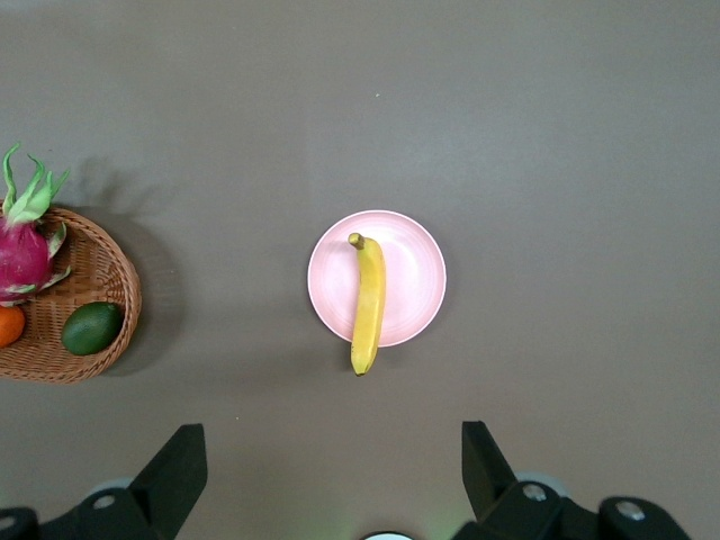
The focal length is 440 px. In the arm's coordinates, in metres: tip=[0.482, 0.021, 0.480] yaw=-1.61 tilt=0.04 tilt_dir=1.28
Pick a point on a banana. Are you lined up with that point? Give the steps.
Banana: pixel (371, 295)
Spot straight below the gripper: (364, 282)
Gap right in the image: about 0.010 m
Gap up in the image: about -0.017 m
Image right, in the arm's axes = (cos(yaw), sin(yaw)) = (cos(-1.61), sin(-1.61)) = (-0.039, -0.999)
Image up, in the arm's axes = (-sin(yaw), cos(yaw)) = (0.999, -0.039)
Move = gap right * image right + gap up * image up = 0.010 * (-0.039, -0.999) + (-0.017) * (0.999, -0.039) = (-0.017, -0.009) m
New position = tip + move = (0.482, 0.021) + (-0.017, -0.009) = (0.465, 0.012) m
Length of the move = sqrt((-0.017)^2 + (-0.009)^2) = 0.019 m
Lined up (within 0.02 m)? 0.019 < 0.02, so yes
